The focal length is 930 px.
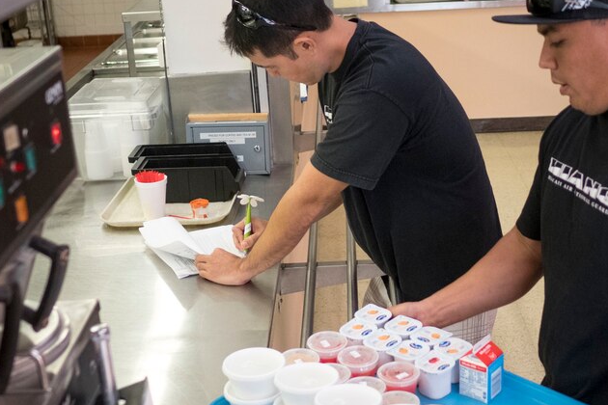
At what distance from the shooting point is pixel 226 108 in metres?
3.43

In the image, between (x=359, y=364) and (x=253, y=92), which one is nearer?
(x=359, y=364)

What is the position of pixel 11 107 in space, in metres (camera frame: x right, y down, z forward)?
(-0.28, -0.09, 0.90)

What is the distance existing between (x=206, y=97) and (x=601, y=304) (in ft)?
7.01

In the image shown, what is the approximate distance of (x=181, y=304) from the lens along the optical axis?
222 centimetres

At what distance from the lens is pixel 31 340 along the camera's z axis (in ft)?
3.43

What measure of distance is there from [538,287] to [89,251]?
2.60 metres

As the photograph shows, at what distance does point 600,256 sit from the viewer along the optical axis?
1.56 meters

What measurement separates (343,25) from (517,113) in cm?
449

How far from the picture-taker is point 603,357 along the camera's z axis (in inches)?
63.5

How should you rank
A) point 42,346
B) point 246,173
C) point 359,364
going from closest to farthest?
point 42,346, point 359,364, point 246,173

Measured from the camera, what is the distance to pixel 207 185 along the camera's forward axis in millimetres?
2863

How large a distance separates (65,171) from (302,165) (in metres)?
2.94

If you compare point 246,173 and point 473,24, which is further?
point 473,24

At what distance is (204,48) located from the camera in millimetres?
3424

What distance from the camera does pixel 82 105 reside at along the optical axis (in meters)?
3.16

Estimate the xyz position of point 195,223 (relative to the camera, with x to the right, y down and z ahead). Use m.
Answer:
(-0.31, 0.06, 2.68)

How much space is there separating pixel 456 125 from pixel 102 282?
3.24 feet

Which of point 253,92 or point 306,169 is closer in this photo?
point 306,169

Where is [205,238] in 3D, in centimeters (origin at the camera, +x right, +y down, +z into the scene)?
(-27, 10, 251)

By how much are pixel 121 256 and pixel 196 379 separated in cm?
74

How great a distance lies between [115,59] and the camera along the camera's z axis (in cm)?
418

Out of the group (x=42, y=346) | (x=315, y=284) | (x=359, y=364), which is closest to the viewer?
(x=42, y=346)
